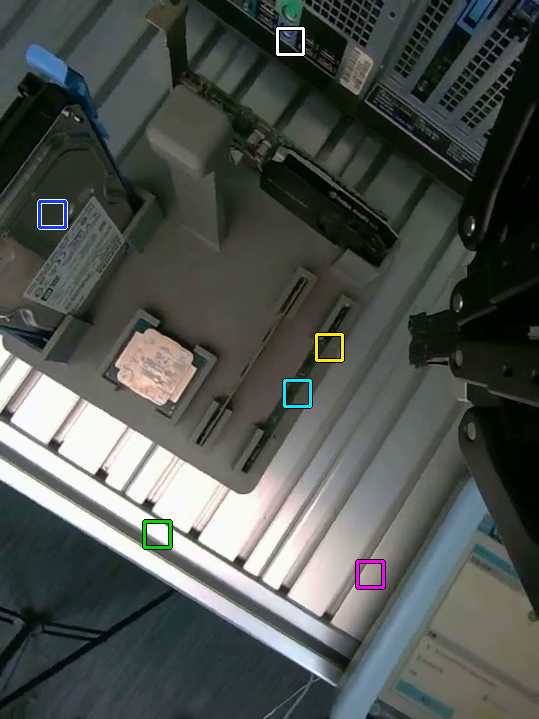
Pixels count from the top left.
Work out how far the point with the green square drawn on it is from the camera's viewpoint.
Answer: 12.7 in
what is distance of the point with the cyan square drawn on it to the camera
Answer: 12.9 in
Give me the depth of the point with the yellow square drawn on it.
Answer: 12.3 in
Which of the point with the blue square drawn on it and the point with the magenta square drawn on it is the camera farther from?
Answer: The point with the magenta square drawn on it
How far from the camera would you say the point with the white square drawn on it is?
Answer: 12.6 in
